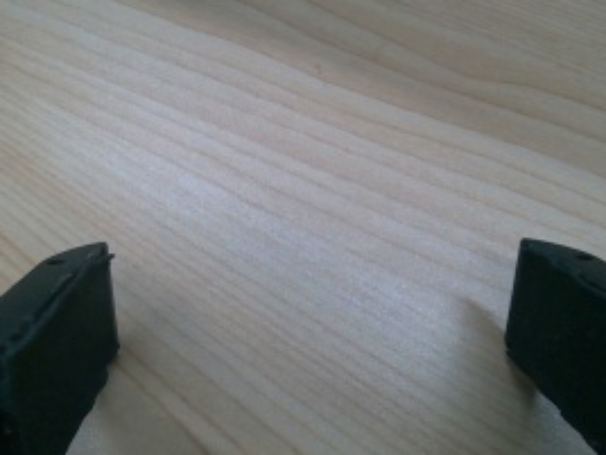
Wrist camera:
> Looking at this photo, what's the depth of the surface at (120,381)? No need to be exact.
10 centimeters
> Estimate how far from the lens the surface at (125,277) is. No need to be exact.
11 centimeters
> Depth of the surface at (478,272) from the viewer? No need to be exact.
11 centimeters
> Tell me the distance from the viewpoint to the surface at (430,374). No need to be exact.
10 centimeters
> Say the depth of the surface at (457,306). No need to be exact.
11 centimeters
